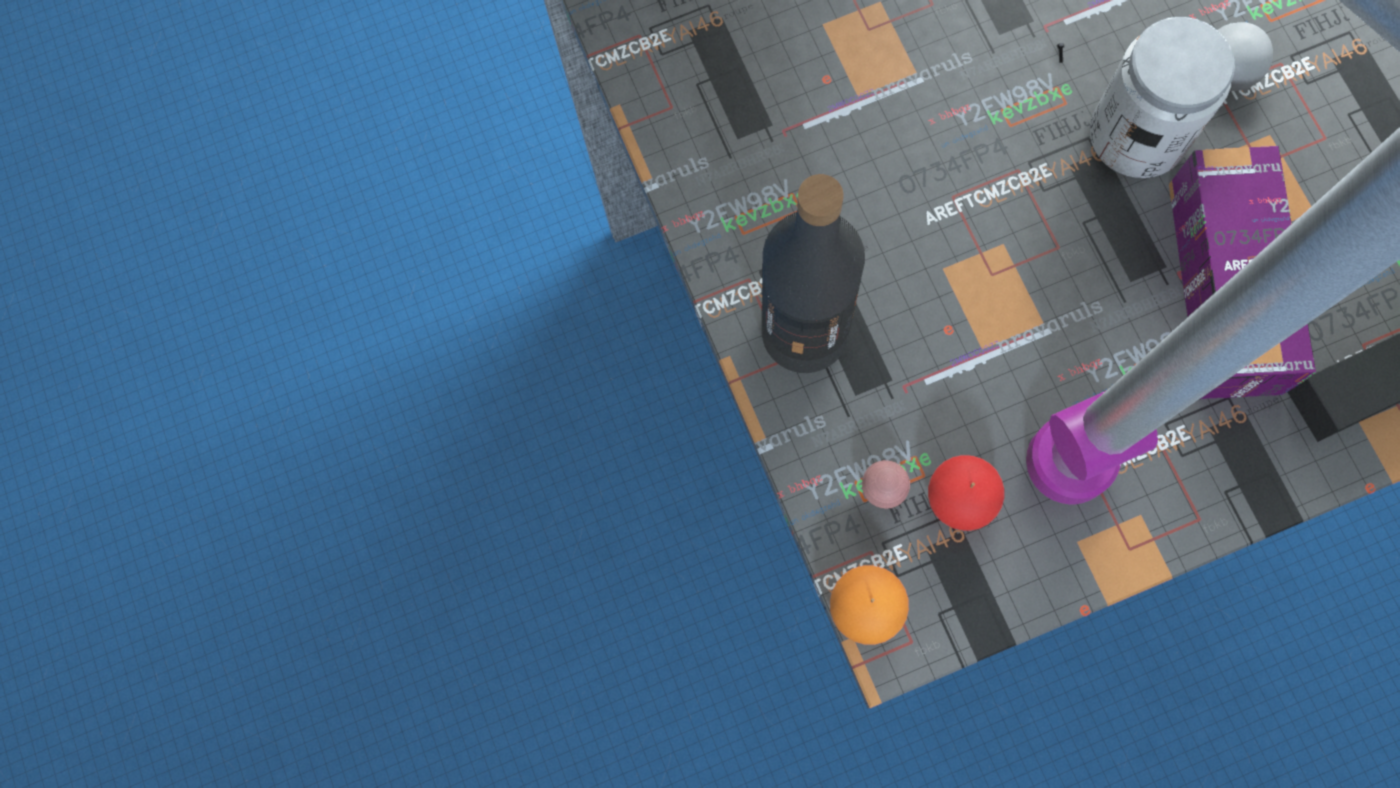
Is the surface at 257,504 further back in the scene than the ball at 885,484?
Yes.

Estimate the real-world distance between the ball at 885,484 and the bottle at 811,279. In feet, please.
0.7

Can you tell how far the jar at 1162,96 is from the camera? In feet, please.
3.5

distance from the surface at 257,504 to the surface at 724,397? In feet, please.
2.2

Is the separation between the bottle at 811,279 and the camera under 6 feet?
Yes.

